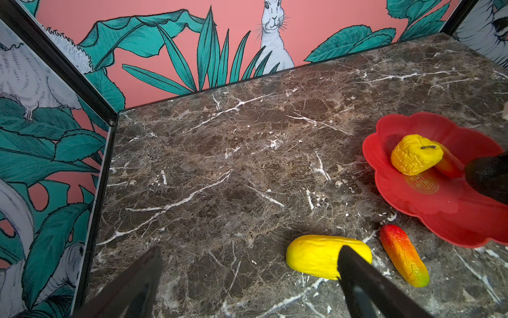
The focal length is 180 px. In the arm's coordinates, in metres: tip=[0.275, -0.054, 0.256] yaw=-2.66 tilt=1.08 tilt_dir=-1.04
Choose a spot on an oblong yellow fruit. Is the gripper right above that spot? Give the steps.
Oblong yellow fruit: at (313, 251)
Where the gripper would land: (261, 279)
Error right in the picture ≈ 0.081 m
Error up in the picture ≈ 0.031 m
Picture right, in the arm's axes = (cos(yaw), sin(yaw)) = (cos(-2.66), sin(-2.66)) = (-0.886, -0.463)
Picture up, in the arm's axes = (-sin(yaw), cos(yaw)) = (0.463, -0.886)
Move = error right × picture right + error up × picture up = 0.081 × (-0.886, -0.463) + 0.031 × (0.463, -0.886) = (-0.057, -0.065) m
Goal = tip + move = (0.275, -0.054) + (-0.057, -0.065) = (0.218, -0.119) m
Distance to move = √((-0.057)² + (-0.065)²) = 0.086 m
Lined up (within 0.02 m)? 0.086 ≥ 0.02, so no
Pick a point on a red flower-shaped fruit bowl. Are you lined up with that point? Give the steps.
Red flower-shaped fruit bowl: at (424, 194)
Where the gripper would land: (261, 279)
Error right in the picture ≈ 0.308 m
Error up in the picture ≈ 0.119 m
Picture right, in the arm's axes = (cos(yaw), sin(yaw)) = (cos(-2.66), sin(-2.66)) = (-0.886, -0.463)
Picture up, in the arm's axes = (-sin(yaw), cos(yaw)) = (0.463, -0.886)
Move = error right × picture right + error up × picture up = 0.308 × (-0.886, -0.463) + 0.119 × (0.463, -0.886) = (-0.218, -0.248) m
Goal = tip + move = (0.275, -0.054) + (-0.218, -0.248) = (0.057, -0.302) m
Distance to move = √((-0.218)² + (-0.248)²) = 0.330 m
Lined up (within 0.02 m)? 0.330 ≥ 0.02, so no
